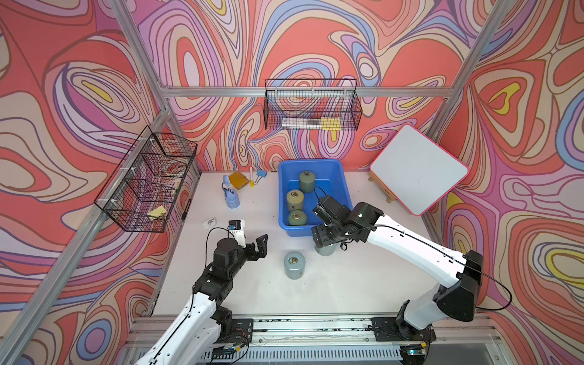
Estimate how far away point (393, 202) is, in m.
1.082
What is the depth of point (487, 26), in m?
0.740
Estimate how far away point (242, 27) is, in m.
0.769
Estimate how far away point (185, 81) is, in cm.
89.3
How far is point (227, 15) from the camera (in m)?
0.743
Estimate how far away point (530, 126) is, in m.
0.626
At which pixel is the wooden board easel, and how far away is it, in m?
(390, 195), 1.067 m
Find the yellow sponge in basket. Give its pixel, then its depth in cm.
(159, 210), 72.7 cm
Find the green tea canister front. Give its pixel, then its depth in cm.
(295, 217), 92.5 cm
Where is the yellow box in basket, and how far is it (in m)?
(327, 123), 0.836 m
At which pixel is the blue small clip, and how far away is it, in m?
(261, 173), 1.218 m
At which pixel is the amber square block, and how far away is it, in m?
(239, 180), 1.168 m
